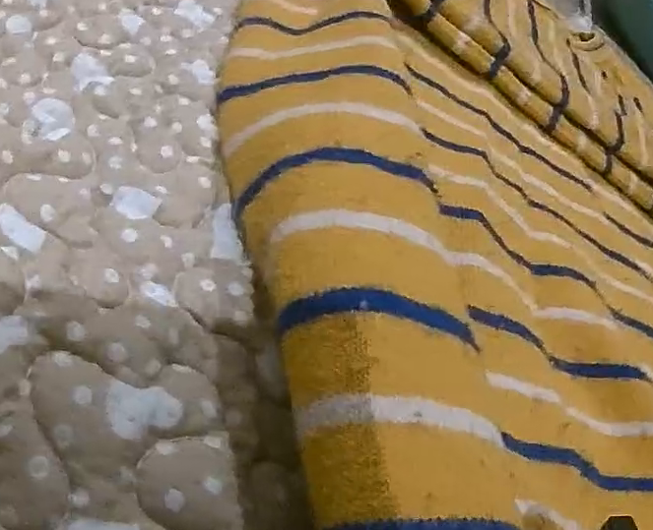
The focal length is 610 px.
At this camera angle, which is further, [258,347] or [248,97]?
[248,97]

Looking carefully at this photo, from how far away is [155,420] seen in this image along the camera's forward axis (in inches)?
4.18

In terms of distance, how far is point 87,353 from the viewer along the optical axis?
4.16 inches

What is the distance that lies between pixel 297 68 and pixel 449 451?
123mm

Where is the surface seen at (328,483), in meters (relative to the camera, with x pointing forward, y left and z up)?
(0.094, 0.001, -0.035)

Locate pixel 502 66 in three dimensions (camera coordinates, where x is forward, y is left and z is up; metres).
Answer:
(0.283, -0.082, 0.102)

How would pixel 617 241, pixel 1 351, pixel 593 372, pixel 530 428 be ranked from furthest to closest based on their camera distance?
pixel 617 241
pixel 593 372
pixel 530 428
pixel 1 351

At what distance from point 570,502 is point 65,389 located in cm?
12.4

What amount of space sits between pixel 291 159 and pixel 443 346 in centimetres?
6.0

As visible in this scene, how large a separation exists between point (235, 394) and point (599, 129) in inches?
10.50

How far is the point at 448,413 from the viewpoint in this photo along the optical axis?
10.1 cm

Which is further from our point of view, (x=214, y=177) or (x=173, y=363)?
(x=214, y=177)

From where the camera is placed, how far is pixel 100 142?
143mm

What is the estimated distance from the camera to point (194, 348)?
0.12 meters

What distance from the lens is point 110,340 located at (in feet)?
0.36

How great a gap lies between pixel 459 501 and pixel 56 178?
0.11 m

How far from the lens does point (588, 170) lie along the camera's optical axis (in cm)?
29.8

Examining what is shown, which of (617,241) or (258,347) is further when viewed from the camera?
(617,241)

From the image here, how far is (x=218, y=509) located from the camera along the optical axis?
0.10 meters

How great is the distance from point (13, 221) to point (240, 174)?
60mm

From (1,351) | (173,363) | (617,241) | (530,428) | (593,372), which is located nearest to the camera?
(1,351)

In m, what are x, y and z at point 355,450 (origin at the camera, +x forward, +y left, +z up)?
(0.095, -0.004, -0.030)

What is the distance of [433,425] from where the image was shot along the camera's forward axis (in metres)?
0.10
